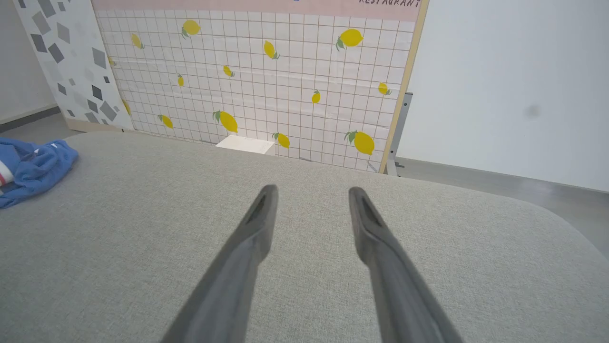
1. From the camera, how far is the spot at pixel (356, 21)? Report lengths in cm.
73.2cm.
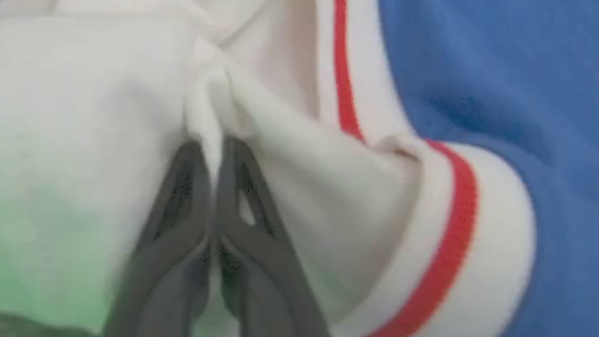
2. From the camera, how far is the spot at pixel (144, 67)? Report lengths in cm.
8.9cm.
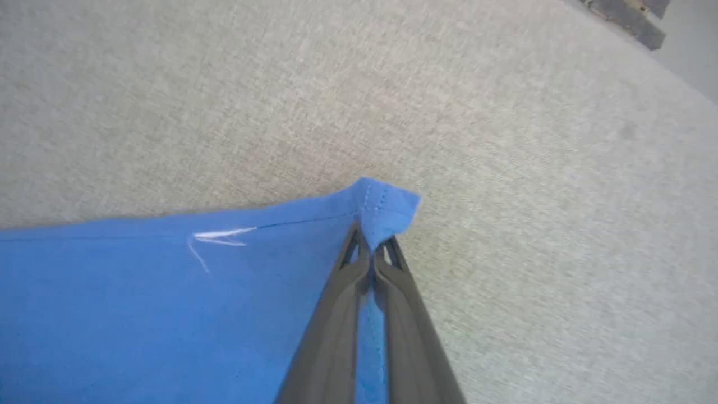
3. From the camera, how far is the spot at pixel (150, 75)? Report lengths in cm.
12.5cm.
